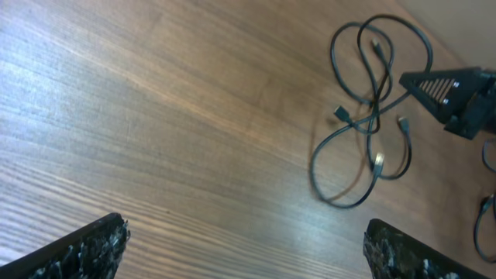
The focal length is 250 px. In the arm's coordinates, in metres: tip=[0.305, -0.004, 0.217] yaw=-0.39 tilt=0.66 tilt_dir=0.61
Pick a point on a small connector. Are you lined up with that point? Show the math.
Small connector: at (342, 113)
Going straight down, the gripper lands at: (174, 180)
Error right in the image ≈ 0.266 m
Error up in the image ≈ 0.107 m
Image right, in the arm's axes = (cos(yaw), sin(yaw)) = (cos(-0.39), sin(-0.39)) = (0.925, -0.380)
Image up, in the arm's axes = (-sin(yaw), cos(yaw)) = (0.380, 0.925)
Move = error right × image right + error up × image up = 0.266 × (0.925, -0.380) + 0.107 × (0.380, 0.925) = (0.287, -0.002) m
Target = tip + move = (0.305, -0.004) + (0.287, -0.002) = (0.592, -0.006) m
Distance to move = √(0.287² + (-0.002)²) = 0.287 m
Lined up (within 0.02 m)? 0.287 ≥ 0.02, so no
